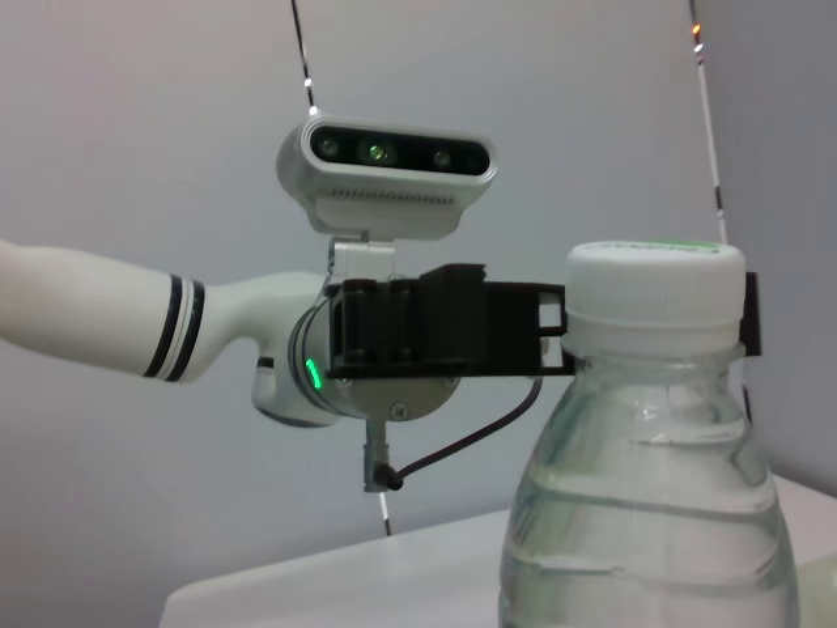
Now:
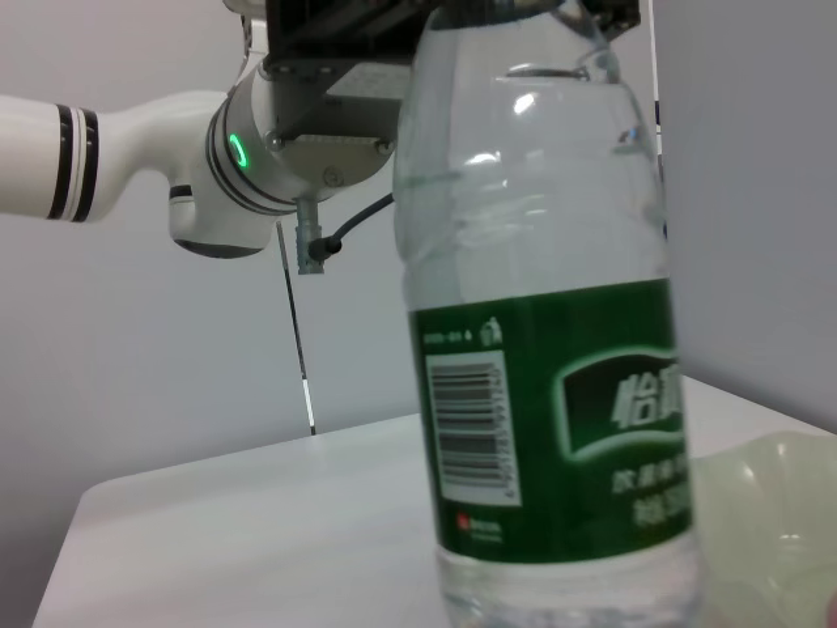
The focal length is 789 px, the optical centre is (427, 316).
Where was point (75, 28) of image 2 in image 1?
[164, 156]
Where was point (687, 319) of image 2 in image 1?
[765, 413]
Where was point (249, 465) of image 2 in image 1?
[324, 569]
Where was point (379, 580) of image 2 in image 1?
out of view
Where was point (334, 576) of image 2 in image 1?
out of view
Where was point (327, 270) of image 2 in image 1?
hidden
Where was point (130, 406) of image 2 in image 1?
[209, 510]
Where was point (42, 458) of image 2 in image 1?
[126, 563]
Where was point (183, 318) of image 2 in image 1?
[261, 422]
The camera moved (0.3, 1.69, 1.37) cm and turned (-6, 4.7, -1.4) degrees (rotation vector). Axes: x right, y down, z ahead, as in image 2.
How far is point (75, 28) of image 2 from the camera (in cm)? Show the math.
Same point in image 1: (164, 156)
Lens distortion: small
Corrected for the turn = (164, 156) rotated by (6, -4.7, 1.4) degrees = (86, 53)
Parallax in y = 53 − 28 = 25 px
Pixels from centre = 53 − 316 = -263 px
Depth = (focal length × move down − pixels from centre × move ahead) / parallax = (789 × 1.69 − (-263) × 1.37) / 25 = (1333.41 − (-360.31)) / 25 = 1693.72 / 25 = 67.7 cm
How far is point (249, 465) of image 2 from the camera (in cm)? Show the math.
Same point in image 1: (324, 569)
Lens distortion: small
Corrected for the turn = (324, 569) rotated by (6, -4.7, 1.4) degrees = (256, 480)
Parallax in y = 480 − 465 = 15 px
Pixels from centre = 480 − 316 = 164 px
Depth = (focal length × move down − pixels from centre × move ahead) / parallax = (789 × 1.69 − 164 × 1.37) / 15 = (1333.41 − 224.68) / 15 = 1108.73 / 15 = 73.9 cm
